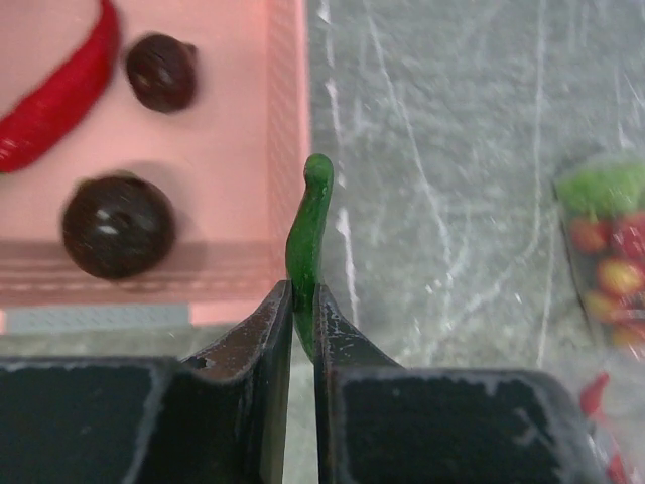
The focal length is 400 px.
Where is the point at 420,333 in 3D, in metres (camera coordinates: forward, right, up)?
(0.323, 0.081, -0.073)

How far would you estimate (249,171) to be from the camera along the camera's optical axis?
0.302m

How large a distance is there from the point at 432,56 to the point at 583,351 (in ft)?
1.034

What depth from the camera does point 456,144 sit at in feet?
1.208

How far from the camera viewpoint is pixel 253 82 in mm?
316

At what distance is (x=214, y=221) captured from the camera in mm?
287

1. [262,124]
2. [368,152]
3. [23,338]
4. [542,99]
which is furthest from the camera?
[542,99]

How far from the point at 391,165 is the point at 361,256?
87 mm

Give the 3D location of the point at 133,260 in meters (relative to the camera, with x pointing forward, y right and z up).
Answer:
(0.226, -0.108, -0.009)

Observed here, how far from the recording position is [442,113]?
0.371 meters

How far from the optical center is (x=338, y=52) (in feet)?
1.144

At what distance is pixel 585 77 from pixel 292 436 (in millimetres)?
482

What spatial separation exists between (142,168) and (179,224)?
0.156 feet

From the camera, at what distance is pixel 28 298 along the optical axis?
0.247m

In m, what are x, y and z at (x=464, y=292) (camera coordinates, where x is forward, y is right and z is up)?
(0.342, 0.124, -0.042)

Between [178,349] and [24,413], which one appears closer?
[24,413]

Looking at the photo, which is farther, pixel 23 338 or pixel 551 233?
pixel 551 233

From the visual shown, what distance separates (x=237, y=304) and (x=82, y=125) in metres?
0.181

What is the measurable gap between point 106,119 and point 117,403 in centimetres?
29.9

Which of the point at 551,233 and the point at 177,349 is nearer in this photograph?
the point at 177,349

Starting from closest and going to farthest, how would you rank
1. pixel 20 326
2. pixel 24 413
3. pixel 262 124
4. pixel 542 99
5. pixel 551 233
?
pixel 24 413, pixel 20 326, pixel 262 124, pixel 551 233, pixel 542 99

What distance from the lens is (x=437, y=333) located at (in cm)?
32.8

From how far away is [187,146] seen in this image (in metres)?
0.291
